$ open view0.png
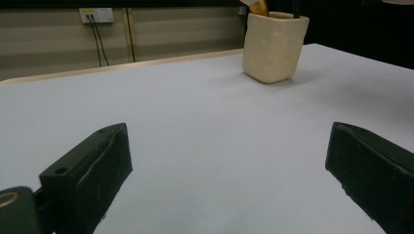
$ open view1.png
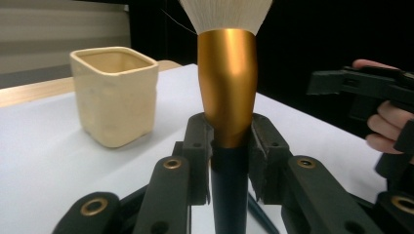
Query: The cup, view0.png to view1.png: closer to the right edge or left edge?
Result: Left edge.
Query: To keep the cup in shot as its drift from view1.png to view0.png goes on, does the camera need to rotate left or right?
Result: Right.
